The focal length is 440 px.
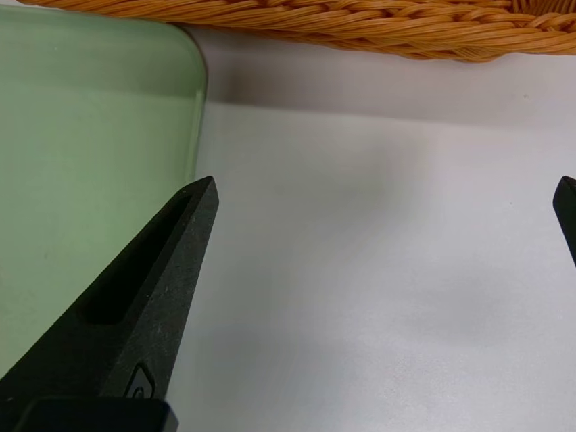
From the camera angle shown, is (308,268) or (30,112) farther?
(30,112)

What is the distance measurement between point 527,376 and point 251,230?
180mm

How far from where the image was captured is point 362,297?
25.1 centimetres

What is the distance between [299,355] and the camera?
0.825 ft

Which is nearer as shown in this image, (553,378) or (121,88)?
(553,378)

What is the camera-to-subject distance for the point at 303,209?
26.1cm

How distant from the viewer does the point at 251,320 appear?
257 millimetres

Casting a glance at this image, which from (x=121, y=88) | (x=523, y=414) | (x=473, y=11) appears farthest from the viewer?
(x=121, y=88)

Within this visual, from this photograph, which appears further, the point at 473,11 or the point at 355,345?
the point at 355,345

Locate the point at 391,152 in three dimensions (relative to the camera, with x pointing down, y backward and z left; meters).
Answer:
(-0.038, -0.260, -0.063)

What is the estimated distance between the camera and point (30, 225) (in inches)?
10.83

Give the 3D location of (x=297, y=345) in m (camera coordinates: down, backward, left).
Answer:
(0.074, -0.252, -0.006)

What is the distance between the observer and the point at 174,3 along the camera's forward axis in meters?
0.190

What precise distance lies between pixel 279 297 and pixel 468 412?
125 millimetres

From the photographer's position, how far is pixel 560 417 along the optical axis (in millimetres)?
230

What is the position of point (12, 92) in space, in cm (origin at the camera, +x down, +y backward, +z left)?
(-7.5, -28.7, 16.5)

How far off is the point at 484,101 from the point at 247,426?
9.31 inches

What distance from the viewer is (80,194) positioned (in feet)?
0.899

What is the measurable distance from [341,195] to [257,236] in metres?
0.055

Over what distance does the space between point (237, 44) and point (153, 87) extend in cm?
5.8

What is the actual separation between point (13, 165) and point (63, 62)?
0.227 ft

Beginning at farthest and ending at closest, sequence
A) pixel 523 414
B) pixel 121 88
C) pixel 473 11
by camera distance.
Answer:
pixel 121 88 > pixel 523 414 > pixel 473 11

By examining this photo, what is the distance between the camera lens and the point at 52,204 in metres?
0.275
